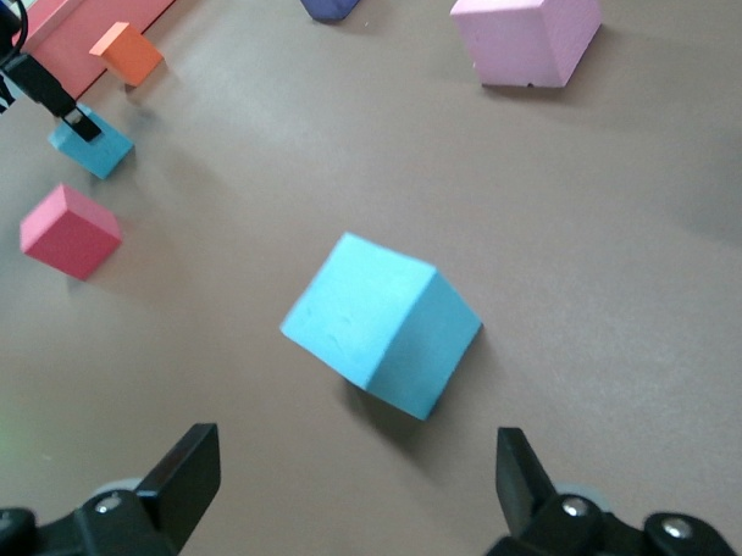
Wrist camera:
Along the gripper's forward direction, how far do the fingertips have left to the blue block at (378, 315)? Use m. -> Something like 0.040 meters.
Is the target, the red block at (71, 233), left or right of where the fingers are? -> left
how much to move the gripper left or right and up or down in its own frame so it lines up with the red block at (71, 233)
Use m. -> To line the gripper up with the red block at (71, 233) in its own frame, it should move 0.296 meters to the left and 0.057 meters up.
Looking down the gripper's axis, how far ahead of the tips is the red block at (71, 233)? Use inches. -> The red block at (71, 233): 11.7 inches.
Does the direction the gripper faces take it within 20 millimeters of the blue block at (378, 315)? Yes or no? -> no
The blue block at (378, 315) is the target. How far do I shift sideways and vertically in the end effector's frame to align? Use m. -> Shift 0.005 meters to the right and 0.034 meters up.
